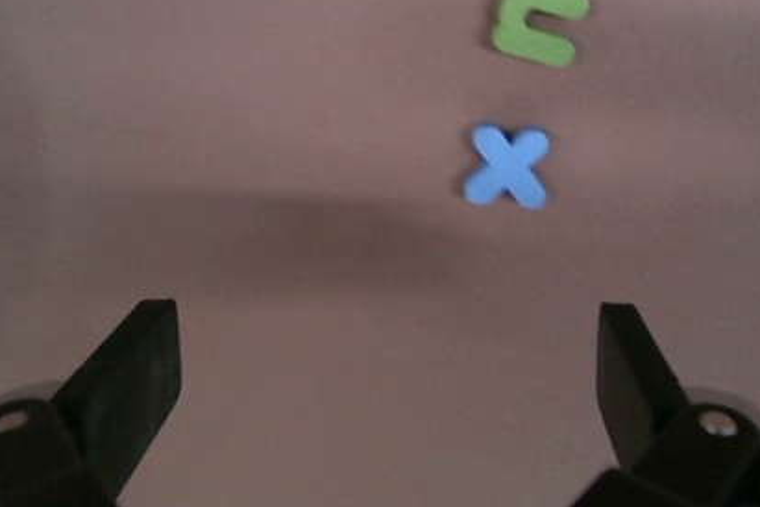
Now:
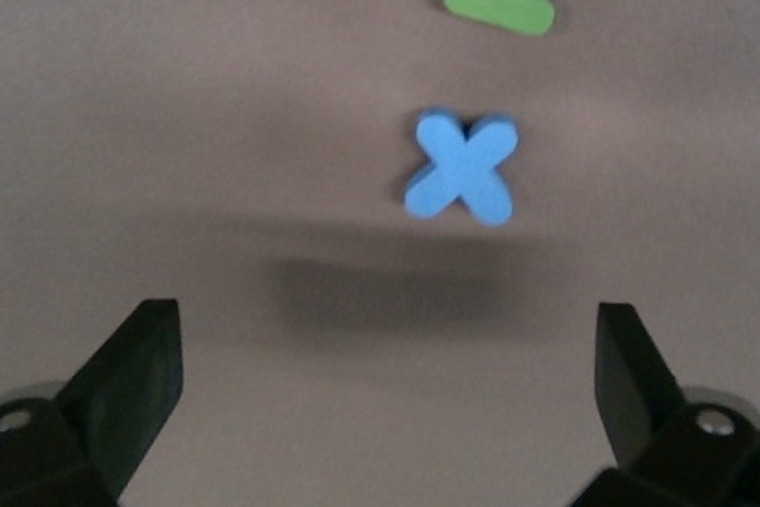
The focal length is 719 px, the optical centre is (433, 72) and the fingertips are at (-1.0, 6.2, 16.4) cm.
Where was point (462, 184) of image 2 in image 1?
[508, 178]
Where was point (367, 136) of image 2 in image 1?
[434, 143]
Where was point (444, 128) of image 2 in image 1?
[494, 136]
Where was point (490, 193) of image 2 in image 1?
[530, 184]
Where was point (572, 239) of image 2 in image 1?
[590, 219]
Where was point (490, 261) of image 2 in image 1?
[530, 236]
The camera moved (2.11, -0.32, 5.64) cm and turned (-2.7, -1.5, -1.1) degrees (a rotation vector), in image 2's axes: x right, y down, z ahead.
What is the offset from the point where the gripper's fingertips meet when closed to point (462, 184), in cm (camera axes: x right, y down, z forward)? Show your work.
Same point in image 1: (508, 178)
Lens distortion: small
With the camera's turn undone = (508, 178) rotated by (2.7, 1.5, 1.1) degrees = (525, 145)
Disparity in x = 525 - 462 = 63 px
Pixels from centre = 525 - 433 = 92 px
Depth = (focal length * move right - pixels from centre * move ahead) / disparity = (719 * 2.11 - 92 * 5.64) / 63 = (1517.09 - 518.88) / 63 = 998.21 / 63 = 15.8 cm
Right of the camera = (x - centre x) * depth / focal length = (462 - 433) * 15.8 / 719 = 0.6 cm
Down from the camera = (y - centre y) * depth / focal length = (184 - 72) * 15.8 / 719 = 2.5 cm
From the fingertips = (right, down, depth) - fingertips = (0.6, 2.5, 15.8) - (-1.0, 6.2, 16.4) = (1.6, -3.7, -0.6) cm
Would closing now pinch that exact spot? no
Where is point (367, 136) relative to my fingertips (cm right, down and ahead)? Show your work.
Same point in image 1: (434, 143)
Lens distortion: small
With the camera's turn undone = (434, 143) rotated by (2.7, 1.5, 1.1) degrees = (452, 109)
Disparity in x = 452 - 367 = 85 px
Pixels from centre = 452 - 433 = 19 px
Depth = (focal length * move right - pixels from centre * move ahead) / disparity = (719 * 2.11 - 19 * 5.64) / 85 = (1517.09 - 107.16) / 85 = 1409.93 / 85 = 16.6 cm
Right of the camera = (x - centre x) * depth / focal length = (367 - 433) * 16.6 / 719 = -1.5 cm
Down from the camera = (y - centre y) * depth / focal length = (136 - 72) * 16.6 / 719 = 1.5 cm
From the fingertips = (right, down, depth) - fingertips = (-1.5, 1.5, 16.6) - (-1.0, 6.2, 16.4) = (-0.5, -4.7, 0.2) cm
Would closing now pinch that exact spot? no
